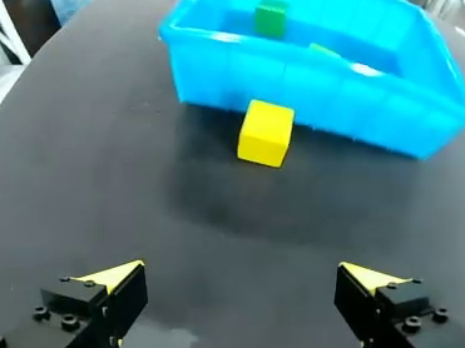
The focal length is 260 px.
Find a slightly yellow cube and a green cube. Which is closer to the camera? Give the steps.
Slightly yellow cube: pixel (266, 134), depth ≈ 16.0 cm
Green cube: pixel (271, 11), depth ≈ 21.7 cm
Comparison: 16.0 < 21.7
Closer to the camera: slightly yellow cube
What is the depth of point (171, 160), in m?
0.18
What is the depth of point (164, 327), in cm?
13.1
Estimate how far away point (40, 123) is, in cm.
18.7
